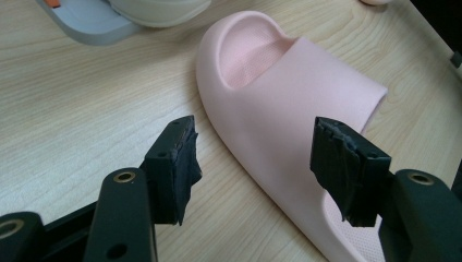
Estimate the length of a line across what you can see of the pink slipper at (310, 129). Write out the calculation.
Real size ≈ 10.4 cm
Opposite edges: (256, 180), (366, 78)
Apparent size = √((366 − 256)² + (180 − 78)²) = 150 px
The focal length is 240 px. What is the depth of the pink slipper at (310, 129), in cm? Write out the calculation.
Distance = focal length × real size / apparent size = 240 × 10.4 / 150 = 16.6 cm
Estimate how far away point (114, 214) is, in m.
0.056
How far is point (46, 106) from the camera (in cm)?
14.9
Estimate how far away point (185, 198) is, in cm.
8.6
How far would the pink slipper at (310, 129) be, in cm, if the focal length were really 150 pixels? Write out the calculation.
Distance = focal length × real size / apparent size = 150 × 10.4 / 150 = 10.4 cm
